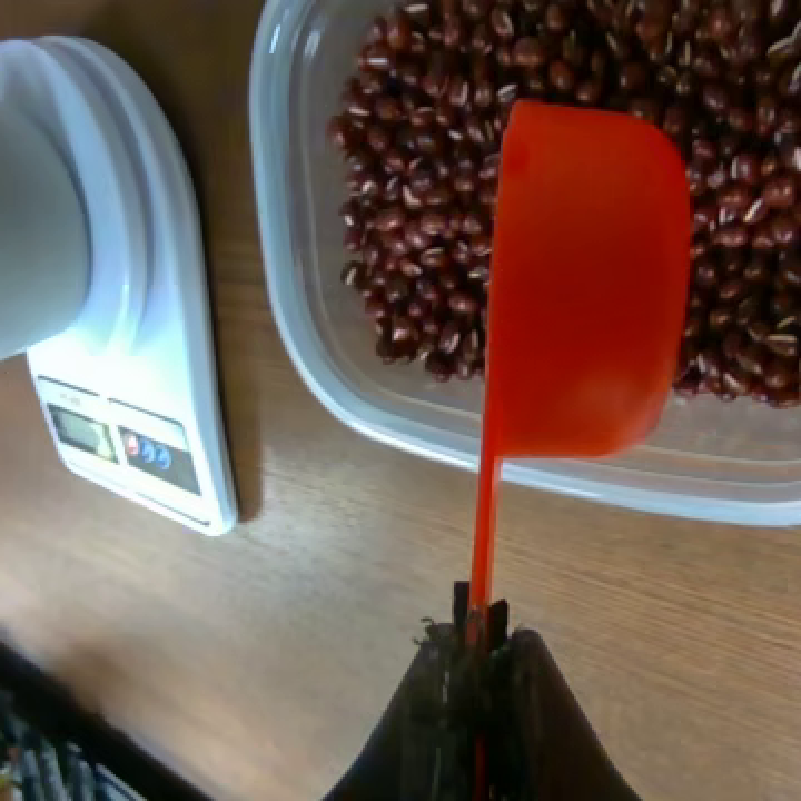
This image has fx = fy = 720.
**Question:** What is the remaining forward travel for the fingers to reach the scoop seen at <595, 196>?
**Answer:** roughly 1.9 cm

**Question:** Need to align with the scoop seen at <595, 196>: what's my horizontal and vertical correction?
**Answer:** right: 1.2 cm, up: 5.7 cm

